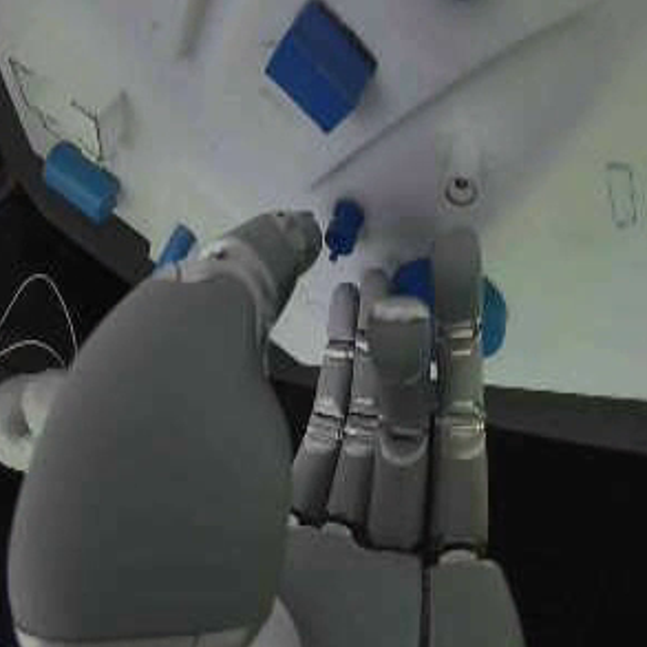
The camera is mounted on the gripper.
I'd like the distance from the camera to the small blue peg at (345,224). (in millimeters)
123 millimeters.

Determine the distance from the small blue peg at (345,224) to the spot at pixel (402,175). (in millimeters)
Around 29 millimeters.

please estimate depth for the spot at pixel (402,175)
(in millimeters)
105 millimeters or so.

